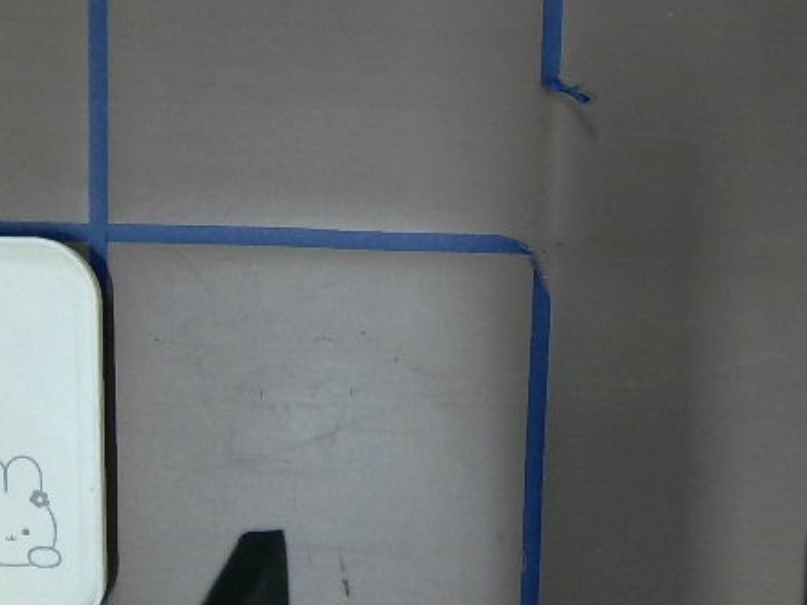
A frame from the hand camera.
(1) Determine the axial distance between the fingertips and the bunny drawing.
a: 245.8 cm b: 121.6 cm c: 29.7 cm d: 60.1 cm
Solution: c
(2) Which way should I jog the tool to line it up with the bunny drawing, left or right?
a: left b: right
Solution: a
